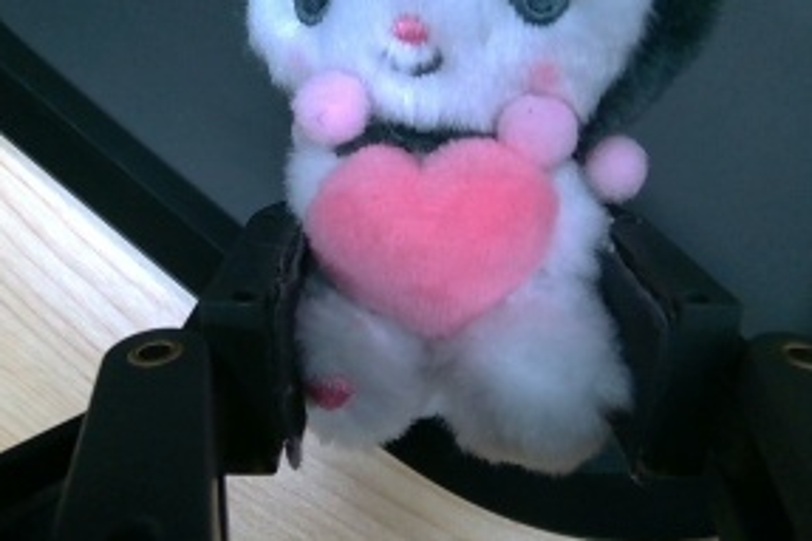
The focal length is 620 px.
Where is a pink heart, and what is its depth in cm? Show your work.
Pixel: (428, 230)
Opposite edges: (332, 175), (530, 273)
Size in pixels = sqrt((530 - 332)**2 + (273 - 175)**2) = 221 px
Physical size ~ 2.4 cm
Depth = focal length * physical size / size in pixels = 620 * 2.4 / 221 = 6.7 cm
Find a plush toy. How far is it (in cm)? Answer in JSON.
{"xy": [479, 18], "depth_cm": 6.4}
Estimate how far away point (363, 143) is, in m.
0.072
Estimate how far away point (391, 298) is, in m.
0.066
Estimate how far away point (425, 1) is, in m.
0.065
